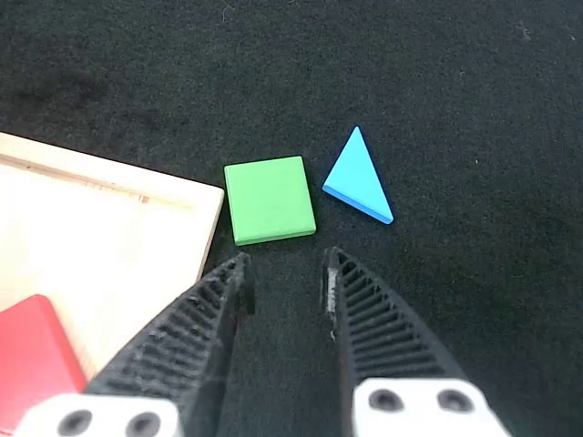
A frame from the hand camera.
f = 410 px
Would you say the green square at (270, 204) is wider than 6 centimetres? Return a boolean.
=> false
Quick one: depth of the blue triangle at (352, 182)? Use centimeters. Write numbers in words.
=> eighteen centimetres
